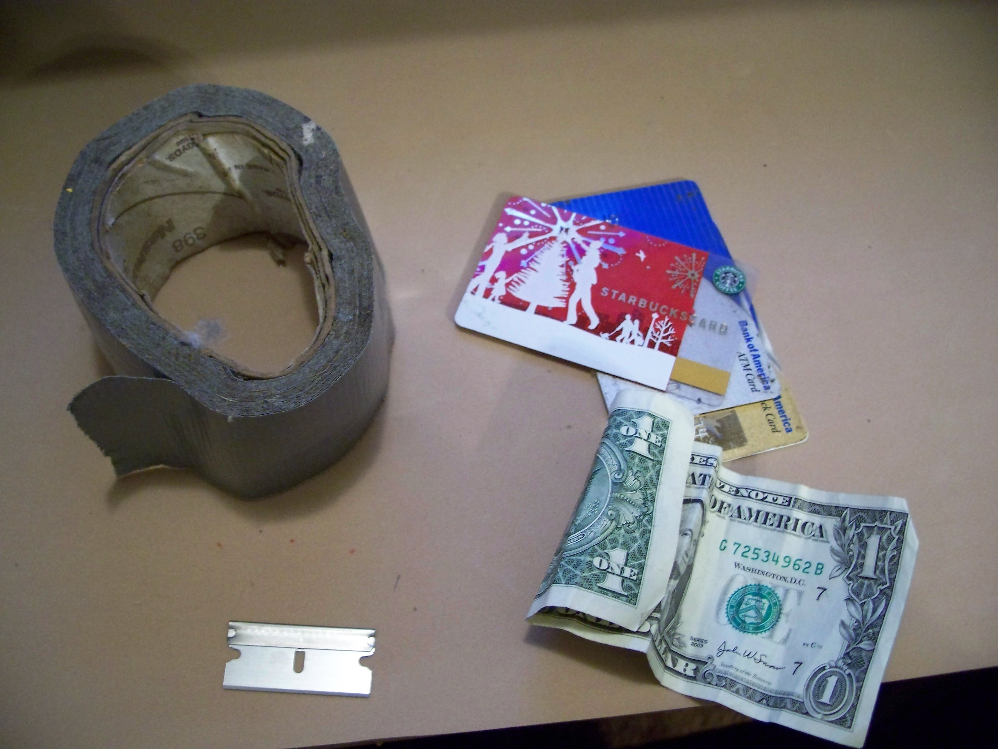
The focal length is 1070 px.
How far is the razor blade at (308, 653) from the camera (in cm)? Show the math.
Opposite edges: (225, 664), (371, 672)
Real span: about 3.9 cm
Span in the image = sqrt((371 - 225)^2 + (672 - 664)^2) = 146 px
Distance = focal length * real span / span in the image = 1070 * 3.9 / 146 = 28.6 cm
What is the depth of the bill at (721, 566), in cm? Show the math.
Opposite edges: (574, 509), (894, 639)
Real span: about 9.3 cm
Span in the image = sqrt((894 - 574)^2 + (639 - 509)^2) = 345 px
Distance = focal length * real span / span in the image = 1070 * 9.3 / 345 = 28.8 cm
